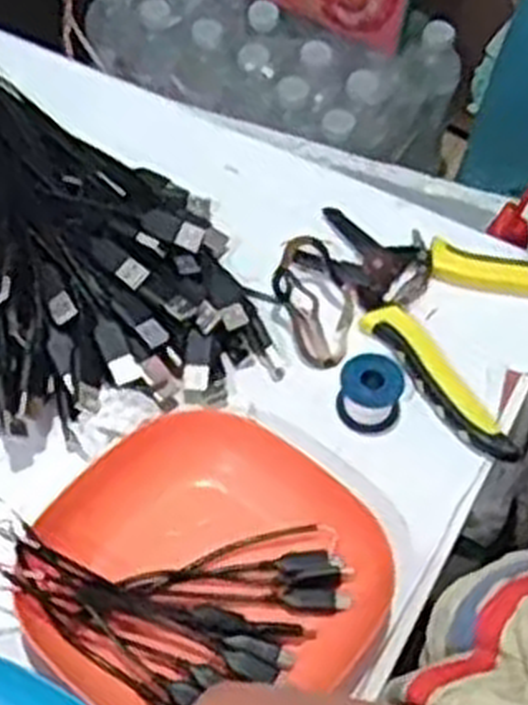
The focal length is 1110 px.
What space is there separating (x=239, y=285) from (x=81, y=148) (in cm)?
12.5

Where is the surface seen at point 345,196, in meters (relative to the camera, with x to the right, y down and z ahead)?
(0.044, -0.085, 0.607)

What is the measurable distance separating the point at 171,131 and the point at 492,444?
0.253 m

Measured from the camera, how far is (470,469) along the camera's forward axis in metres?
0.517

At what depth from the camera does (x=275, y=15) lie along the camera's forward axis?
43.52 inches

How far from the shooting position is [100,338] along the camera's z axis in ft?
1.685

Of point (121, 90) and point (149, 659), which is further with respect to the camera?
point (121, 90)

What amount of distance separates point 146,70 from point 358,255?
0.631 m

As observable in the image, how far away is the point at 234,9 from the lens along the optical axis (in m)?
1.128

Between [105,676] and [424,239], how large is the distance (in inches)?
11.28

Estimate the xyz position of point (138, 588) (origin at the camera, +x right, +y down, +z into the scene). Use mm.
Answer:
(-54, 101, 470)

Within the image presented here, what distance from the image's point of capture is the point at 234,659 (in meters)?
0.453

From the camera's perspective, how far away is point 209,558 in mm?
486

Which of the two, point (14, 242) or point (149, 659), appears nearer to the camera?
point (149, 659)

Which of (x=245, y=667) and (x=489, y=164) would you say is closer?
(x=245, y=667)

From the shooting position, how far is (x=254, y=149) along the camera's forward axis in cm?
62.1

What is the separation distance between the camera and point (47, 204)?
557mm

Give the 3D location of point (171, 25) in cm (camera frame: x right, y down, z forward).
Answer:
(-9.3, -32.6, 111.3)

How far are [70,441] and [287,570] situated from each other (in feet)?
0.386

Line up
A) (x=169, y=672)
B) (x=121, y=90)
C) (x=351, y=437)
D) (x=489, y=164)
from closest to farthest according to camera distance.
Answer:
(x=169, y=672) → (x=351, y=437) → (x=121, y=90) → (x=489, y=164)

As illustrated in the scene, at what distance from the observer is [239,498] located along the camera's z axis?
0.491 meters

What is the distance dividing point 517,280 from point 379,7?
0.560 metres

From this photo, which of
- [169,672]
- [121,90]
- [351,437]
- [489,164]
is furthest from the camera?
[489,164]
